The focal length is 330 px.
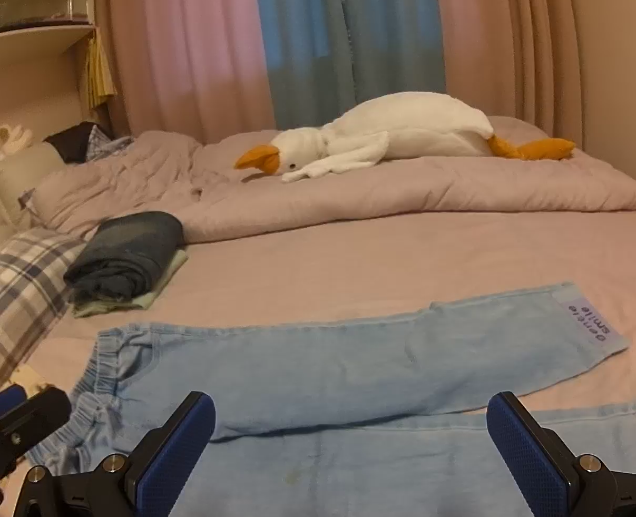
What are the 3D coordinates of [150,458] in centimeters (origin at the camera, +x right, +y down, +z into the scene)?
(-4.8, 5.2, 6.9)

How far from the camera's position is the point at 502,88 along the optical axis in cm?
128.5

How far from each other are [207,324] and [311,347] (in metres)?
0.172

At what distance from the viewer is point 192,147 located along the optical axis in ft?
3.983

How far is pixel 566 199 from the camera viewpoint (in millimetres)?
564

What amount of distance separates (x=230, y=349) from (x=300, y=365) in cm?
10.0

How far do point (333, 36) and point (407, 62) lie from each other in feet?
1.124

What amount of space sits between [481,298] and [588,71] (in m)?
1.783

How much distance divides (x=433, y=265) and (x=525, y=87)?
1.506 meters

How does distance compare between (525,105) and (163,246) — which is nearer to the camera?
(163,246)

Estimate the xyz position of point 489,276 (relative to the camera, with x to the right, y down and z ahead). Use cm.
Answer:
(24.6, 2.1, 42.2)

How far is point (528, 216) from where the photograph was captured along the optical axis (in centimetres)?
57.0

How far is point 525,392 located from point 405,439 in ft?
0.430

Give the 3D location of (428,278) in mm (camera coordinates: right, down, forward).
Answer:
(157, 27, 448)

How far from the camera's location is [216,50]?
1238 millimetres

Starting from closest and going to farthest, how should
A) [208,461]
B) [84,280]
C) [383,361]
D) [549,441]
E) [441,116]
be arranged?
[549,441] < [208,461] < [383,361] < [84,280] < [441,116]

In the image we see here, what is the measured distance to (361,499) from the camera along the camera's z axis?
0.195 metres

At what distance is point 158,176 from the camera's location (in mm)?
975

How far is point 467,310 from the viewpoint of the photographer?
36.8 centimetres

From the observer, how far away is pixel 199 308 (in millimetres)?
486

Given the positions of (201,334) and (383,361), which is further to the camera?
(201,334)

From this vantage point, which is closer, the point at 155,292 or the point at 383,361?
the point at 383,361

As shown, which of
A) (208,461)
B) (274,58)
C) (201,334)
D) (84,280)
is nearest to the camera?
(208,461)
